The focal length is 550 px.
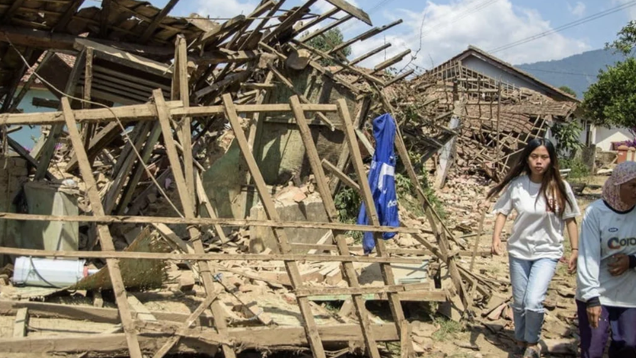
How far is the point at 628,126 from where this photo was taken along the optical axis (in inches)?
628

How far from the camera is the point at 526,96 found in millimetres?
25043

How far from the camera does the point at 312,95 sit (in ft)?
33.3

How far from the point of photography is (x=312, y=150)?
4.49 metres

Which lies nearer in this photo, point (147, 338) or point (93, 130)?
point (147, 338)

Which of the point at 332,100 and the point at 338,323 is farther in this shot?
the point at 332,100

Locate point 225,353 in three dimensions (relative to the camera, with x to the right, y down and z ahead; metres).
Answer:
(-0.67, 1.26, 3.97)

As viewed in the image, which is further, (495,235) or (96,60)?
(96,60)

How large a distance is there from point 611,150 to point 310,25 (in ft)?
108

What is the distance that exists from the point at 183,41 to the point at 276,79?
391 centimetres

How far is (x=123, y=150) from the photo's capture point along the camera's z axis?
7.95 m

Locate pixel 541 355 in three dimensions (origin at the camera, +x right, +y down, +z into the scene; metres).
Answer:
(2.17, 1.71, 5.35)

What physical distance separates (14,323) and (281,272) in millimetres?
3487

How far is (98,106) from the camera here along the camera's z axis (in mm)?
8256

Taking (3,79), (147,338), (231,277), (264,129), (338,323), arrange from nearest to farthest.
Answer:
(147,338) → (338,323) → (231,277) → (3,79) → (264,129)

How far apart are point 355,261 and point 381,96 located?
4.90 metres

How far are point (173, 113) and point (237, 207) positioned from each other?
5576mm

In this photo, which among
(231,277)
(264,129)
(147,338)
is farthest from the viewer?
(264,129)

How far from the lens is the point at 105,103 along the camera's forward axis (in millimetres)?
8484

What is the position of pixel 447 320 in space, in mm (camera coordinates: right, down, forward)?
(1465, 1597, 6235)

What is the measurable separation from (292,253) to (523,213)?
2.11 meters

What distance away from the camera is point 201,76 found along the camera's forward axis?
8677 millimetres

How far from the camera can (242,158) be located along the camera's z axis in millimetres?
9490
